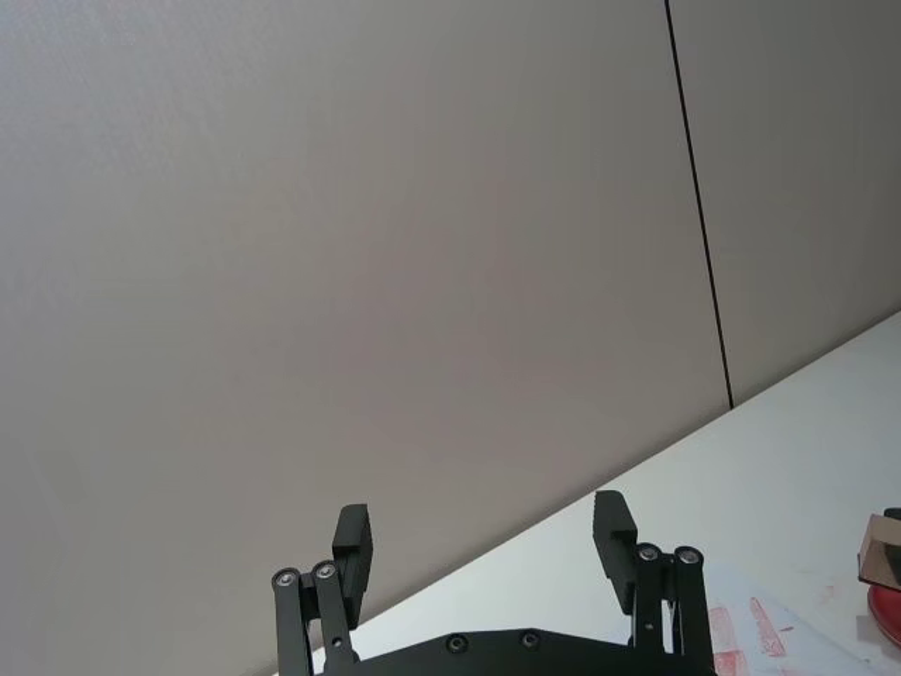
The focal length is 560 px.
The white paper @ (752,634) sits 31 centimeters from the camera.
